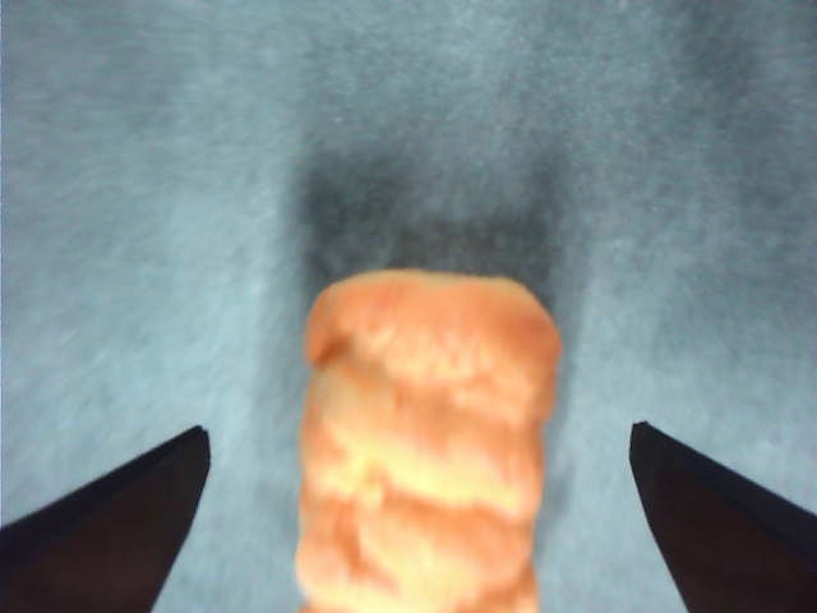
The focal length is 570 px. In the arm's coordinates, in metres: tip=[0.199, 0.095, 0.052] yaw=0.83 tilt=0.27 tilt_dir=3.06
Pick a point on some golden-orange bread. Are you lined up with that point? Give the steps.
Golden-orange bread: pixel (432, 392)
Going straight down, the gripper lands at: (423, 443)
Gap right in the image: about 0.001 m
Gap up in the image: about 0.012 m
Image right, in the arm's axes = (cos(yaw), sin(yaw)) = (cos(0.83), sin(0.83)) = (0.675, 0.738)
Image up, in the arm's axes = (-sin(yaw), cos(yaw)) = (-0.738, 0.675)
Move = gap right * image right + gap up * image up = 0.001 * (0.675, 0.738) + 0.012 * (-0.738, 0.675) = (-0.008, 0.009) m
New position = tip + move = (0.199, 0.095) + (-0.008, 0.009) = (0.191, 0.104) m
Distance to move = sqrt((-0.008)^2 + 0.009^2) = 0.012 m
Lined up (within 0.02 m)? 0.012 < 0.02, so yes
